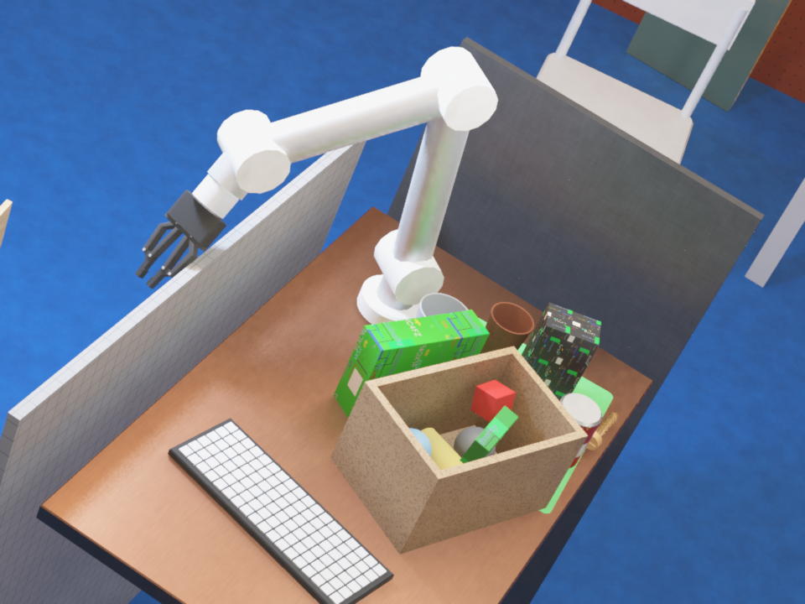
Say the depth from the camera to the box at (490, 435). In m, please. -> 2.74 m
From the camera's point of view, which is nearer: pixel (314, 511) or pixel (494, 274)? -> Pixel (314, 511)
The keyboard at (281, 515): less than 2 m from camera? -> No
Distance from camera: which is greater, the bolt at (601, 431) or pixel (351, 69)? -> Pixel (351, 69)
